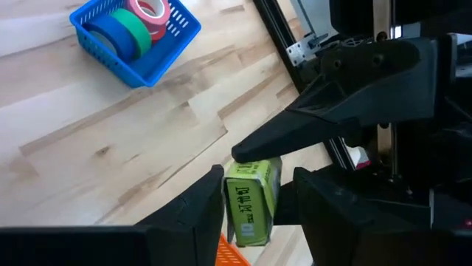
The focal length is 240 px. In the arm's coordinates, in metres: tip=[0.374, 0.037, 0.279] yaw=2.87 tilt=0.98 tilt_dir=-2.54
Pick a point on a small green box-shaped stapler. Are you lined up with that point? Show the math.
Small green box-shaped stapler: at (251, 201)
Where the gripper would land if lowered vertically: (260, 178)
Offset right in the image ≈ -0.022 m
Offset up in the image ≈ -0.012 m
Image right, in the arm's axes = (cos(yaw), sin(yaw)) = (cos(2.87), sin(2.87)) = (-0.963, 0.268)
Image up, in the arm's axes = (-sin(yaw), cos(yaw)) = (-0.268, -0.963)
Move = offset right · image right + offset up · image up = -0.022 · (-0.963, 0.268) + (-0.012) · (-0.268, -0.963) = (0.024, 0.006) m
New position = tip + move = (0.374, 0.037) + (0.024, 0.006) = (0.398, 0.043) m
Length of the move = √(0.024² + 0.006²) = 0.025 m
Lined up (within 0.02 m)? 0.025 ≥ 0.02, so no
